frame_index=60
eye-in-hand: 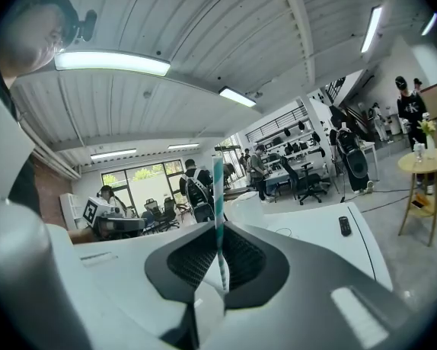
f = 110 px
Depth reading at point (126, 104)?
1.51 m
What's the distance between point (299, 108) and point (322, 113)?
3.65 m
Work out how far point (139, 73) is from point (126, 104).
0.90 m
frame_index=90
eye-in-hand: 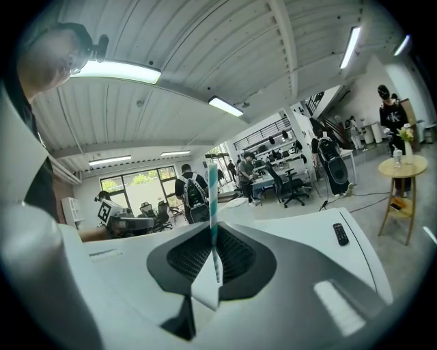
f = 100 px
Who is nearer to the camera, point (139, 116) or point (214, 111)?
Point (139, 116)
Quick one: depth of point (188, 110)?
2.17 m
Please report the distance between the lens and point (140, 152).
3.26 m
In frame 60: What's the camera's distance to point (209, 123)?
3.55 m
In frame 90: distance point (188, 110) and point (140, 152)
2.50 m
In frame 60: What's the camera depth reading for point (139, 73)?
0.91 m
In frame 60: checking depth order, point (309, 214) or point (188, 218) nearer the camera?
Point (309, 214)
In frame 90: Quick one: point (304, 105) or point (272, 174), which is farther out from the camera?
Point (304, 105)
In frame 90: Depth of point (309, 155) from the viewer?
2.45 m
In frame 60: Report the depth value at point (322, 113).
3.56 m
